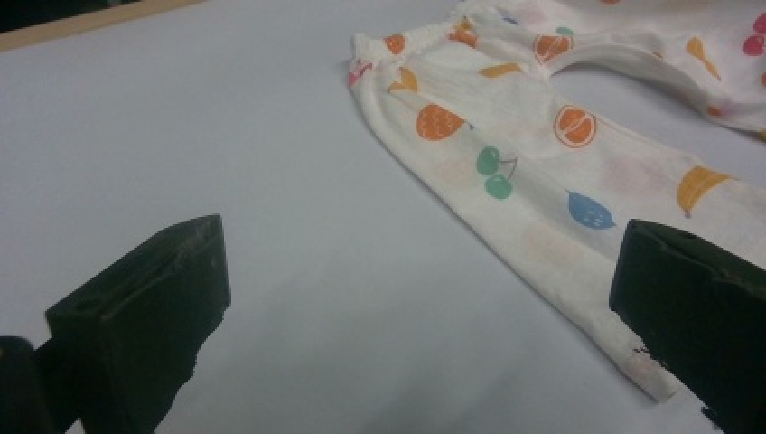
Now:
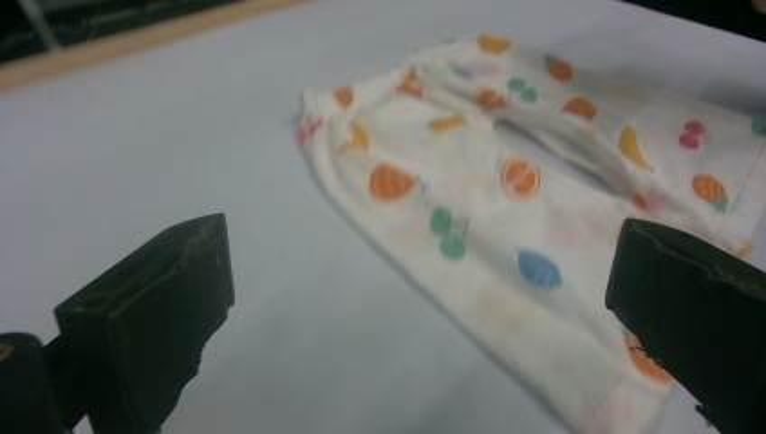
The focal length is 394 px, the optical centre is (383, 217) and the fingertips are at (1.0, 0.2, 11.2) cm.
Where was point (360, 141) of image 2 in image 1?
[409, 85]
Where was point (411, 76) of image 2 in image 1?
[463, 26]
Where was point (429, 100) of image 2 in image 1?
[482, 48]
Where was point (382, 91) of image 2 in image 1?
[433, 39]
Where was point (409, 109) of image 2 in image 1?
[461, 56]
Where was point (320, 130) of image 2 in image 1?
[369, 74]
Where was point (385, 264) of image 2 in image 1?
[428, 197]
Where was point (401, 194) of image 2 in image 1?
[449, 133]
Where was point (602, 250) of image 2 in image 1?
[661, 199]
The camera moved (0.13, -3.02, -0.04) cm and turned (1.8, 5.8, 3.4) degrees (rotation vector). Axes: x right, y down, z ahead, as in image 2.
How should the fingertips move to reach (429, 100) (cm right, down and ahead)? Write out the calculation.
Same point in image 1: (482, 48)
Lens distortion: small
With the camera's turn undone = (482, 48) rotated by (-1.8, -5.8, -3.4) degrees = (430, 61)
Disparity in y = 61 - 100 = -39 px
Pixels from centre = 61 - 217 = -156 px
Depth = (focal length × move down - pixels from centre × move ahead) / disparity = (394 × (-3.02) - (-156) × (-0.04)) / (-39) = (-1189.88 - 6.24) / (-39) = -1196.12 / (-39) = 30.7 cm
Right of the camera = (x - centre x) × depth / focal length = (429 - 383) × 30.7 / 394 = 3.6 cm
Down from the camera = (y - centre y) × depth / focal length = (100 - 217) × 30.7 / 394 = -9.1 cm
Offset = (right, down, depth) - fingertips = (3.6, -9.1, 30.7) - (1.0, 0.2, 11.2) = (2.6, -9.3, 19.5) cm
Would the fingertips close on that exact spot? no
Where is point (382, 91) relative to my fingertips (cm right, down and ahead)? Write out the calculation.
Same point in image 1: (433, 39)
Lens distortion: small
With the camera's turn undone = (433, 39) rotated by (-1.8, -5.8, -3.4) degrees = (382, 53)
Disparity in y = 53 - 91 = -38 px
Pixels from centre = 53 - 217 = -164 px
Depth = (focal length × move down - pixels from centre × move ahead) / disparity = (394 × (-3.02) - (-164) × (-0.04)) / (-38) = (-1189.88 - 6.56) / (-38) = -1196.44 / (-38) = 31.5 cm
Right of the camera = (x - centre x) × depth / focal length = (382 - 383) × 31.5 / 394 = -0.1 cm
Down from the camera = (y - centre y) × depth / focal length = (91 - 217) × 31.5 / 394 = -10.1 cm
Offset = (right, down, depth) - fingertips = (-0.1, -10.1, 31.5) - (1.0, 0.2, 11.2) = (-1.1, -10.3, 20.3) cm
Would the fingertips close on that exact spot? no
